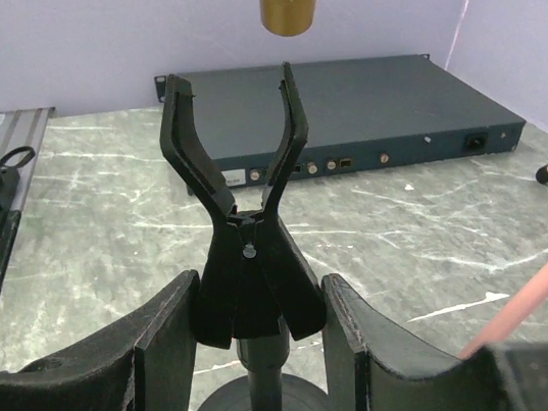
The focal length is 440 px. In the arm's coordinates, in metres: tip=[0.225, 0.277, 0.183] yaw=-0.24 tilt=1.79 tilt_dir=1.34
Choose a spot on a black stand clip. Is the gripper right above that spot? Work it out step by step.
Black stand clip: at (254, 269)
Spot straight below the gripper: below the image
Gap right in the image: about -0.002 m
Gap up in the image: about -0.016 m (as if seen from straight overhead; perspective puts the point's pixel above the landing spot)
Image right, in the arm's axes = (cos(yaw), sin(yaw)) = (cos(-0.24), sin(-0.24)) = (0.971, -0.238)
Image up, in the arm's axes = (-sin(yaw), cos(yaw)) = (0.238, 0.971)
Move = gap right * image right + gap up * image up = -0.002 * (0.971, -0.238) + (-0.016) * (0.238, 0.971) = (-0.006, -0.015) m
Goal = tip + move = (0.225, 0.277) + (-0.006, -0.015) = (0.219, 0.262) m
Distance to move = sqrt((-0.006)^2 + (-0.015)^2) = 0.016 m
Lined up (within 0.02 m)? 0.016 < 0.02, so yes
